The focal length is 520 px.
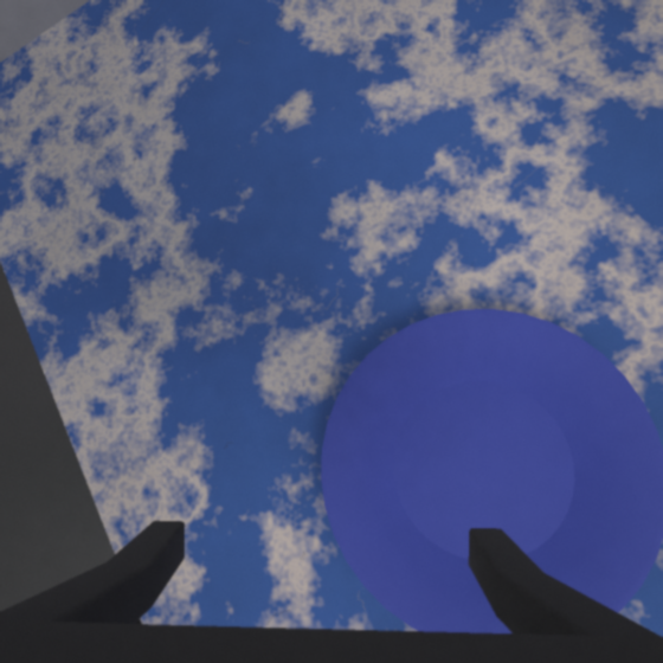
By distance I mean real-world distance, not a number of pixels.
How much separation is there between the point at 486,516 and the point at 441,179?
0.18 m

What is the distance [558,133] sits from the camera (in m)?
0.28

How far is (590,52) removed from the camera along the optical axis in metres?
0.29

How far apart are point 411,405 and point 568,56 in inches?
8.47

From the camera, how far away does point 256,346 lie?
0.29 meters

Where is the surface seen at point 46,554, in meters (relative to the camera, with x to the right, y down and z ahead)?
(-0.683, 0.536, 1.236)

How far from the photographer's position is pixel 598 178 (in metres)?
0.27

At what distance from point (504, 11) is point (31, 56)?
32.7 centimetres

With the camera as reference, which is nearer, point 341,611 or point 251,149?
point 341,611

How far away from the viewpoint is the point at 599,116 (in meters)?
0.28

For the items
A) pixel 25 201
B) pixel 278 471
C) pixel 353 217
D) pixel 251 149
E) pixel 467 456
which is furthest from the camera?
pixel 25 201

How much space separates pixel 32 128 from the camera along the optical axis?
0.36 metres

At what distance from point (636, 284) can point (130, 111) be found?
32.4cm

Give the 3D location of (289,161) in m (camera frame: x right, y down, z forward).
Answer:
(-0.026, -0.103, 0.313)

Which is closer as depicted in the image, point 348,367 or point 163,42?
point 348,367

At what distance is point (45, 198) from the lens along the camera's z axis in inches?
13.58

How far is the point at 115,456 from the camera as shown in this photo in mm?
298
